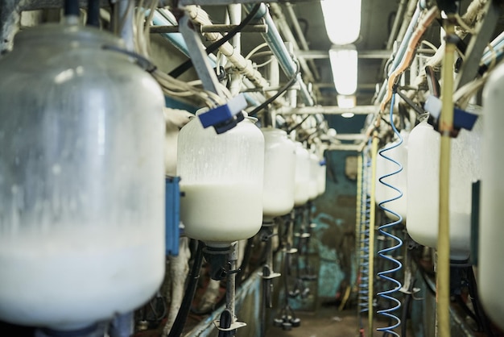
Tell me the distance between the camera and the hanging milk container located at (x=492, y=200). 1103 millimetres.
